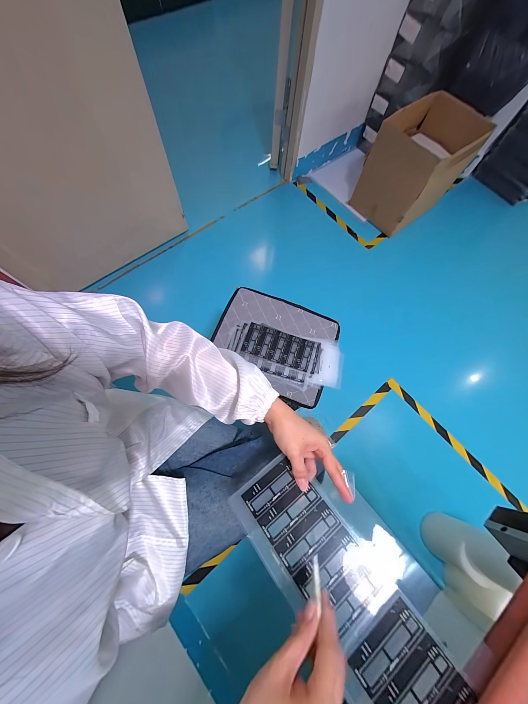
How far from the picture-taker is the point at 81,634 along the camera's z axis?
0.20 meters

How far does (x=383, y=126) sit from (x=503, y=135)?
86.1 centimetres

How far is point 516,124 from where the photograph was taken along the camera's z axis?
1350 millimetres

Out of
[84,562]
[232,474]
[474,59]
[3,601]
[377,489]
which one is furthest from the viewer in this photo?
[474,59]

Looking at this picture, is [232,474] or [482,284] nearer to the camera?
[232,474]

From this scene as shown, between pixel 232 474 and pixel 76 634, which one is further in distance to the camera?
pixel 232 474

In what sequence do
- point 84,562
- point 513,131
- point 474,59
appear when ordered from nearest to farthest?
point 84,562
point 474,59
point 513,131

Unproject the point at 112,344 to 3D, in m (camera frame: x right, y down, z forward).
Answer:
(-0.177, -0.008, 0.286)

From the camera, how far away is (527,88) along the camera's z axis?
3.816 feet

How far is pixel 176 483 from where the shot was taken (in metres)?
0.41

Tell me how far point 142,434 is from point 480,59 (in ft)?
6.42

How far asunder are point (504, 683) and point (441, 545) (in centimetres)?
71.4

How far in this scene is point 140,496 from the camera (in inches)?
14.57

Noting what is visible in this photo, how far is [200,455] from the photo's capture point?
48.8cm

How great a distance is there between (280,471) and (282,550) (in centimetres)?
9.0

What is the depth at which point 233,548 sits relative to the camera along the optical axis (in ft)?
2.88

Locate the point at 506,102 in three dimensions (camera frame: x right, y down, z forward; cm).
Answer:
(119.0, -122.4, 120.1)

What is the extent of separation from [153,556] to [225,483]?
137mm

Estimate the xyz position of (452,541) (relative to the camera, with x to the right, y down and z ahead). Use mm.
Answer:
(595, 598, 771)

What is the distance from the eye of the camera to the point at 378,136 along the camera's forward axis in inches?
45.67

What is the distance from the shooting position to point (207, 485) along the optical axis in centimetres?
42.9

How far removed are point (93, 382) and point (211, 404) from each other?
15.3 centimetres

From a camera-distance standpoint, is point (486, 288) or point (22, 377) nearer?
point (22, 377)
